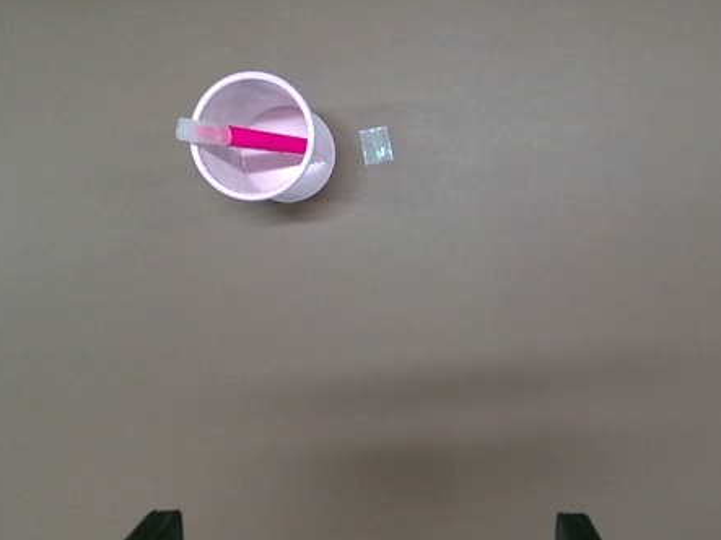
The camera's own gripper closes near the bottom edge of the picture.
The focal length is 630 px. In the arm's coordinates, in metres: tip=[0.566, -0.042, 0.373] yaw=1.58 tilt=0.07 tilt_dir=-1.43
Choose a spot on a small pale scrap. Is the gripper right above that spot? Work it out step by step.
Small pale scrap: at (376, 142)
Spot straight below the gripper: (430, 317)
Gap right in the image ≈ -0.043 m
Gap up in the image ≈ 0.148 m
Image right, in the arm's axes = (cos(yaw), sin(yaw)) = (cos(1.58), sin(1.58)) = (-0.009, 1.000)
Image up, in the arm's axes = (-sin(yaw), cos(yaw)) = (-1.000, -0.009)
Move = gap right · image right + gap up · image up = -0.043 · (-0.009, 1.000) + 0.148 · (-1.000, -0.009) = (-0.148, -0.044) m
New position = tip + move = (0.566, -0.042) + (-0.148, -0.044) = (0.418, -0.086) m
Length of the move = √((-0.148)² + (-0.044)²) = 0.154 m
Lined up (within 0.02 m)? 0.154 ≥ 0.02, so no
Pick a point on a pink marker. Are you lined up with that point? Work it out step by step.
Pink marker: at (191, 130)
Spot straight below the gripper: (430, 317)
Gap right in the image ≈ -0.159 m
Gap up in the image ≈ 0.146 m
Image right, in the arm's axes = (cos(yaw), sin(yaw)) = (cos(1.58), sin(1.58)) = (-0.009, 1.000)
Image up, in the arm's axes = (-sin(yaw), cos(yaw)) = (-1.000, -0.009)
Move = gap right · image right + gap up · image up = -0.159 · (-0.009, 1.000) + 0.146 · (-1.000, -0.009) = (-0.145, -0.160) m
New position = tip + move = (0.566, -0.042) + (-0.145, -0.160) = (0.421, -0.202) m
Length of the move = √((-0.145)² + (-0.160)²) = 0.216 m
Lined up (within 0.02 m)? 0.216 ≥ 0.02, so no
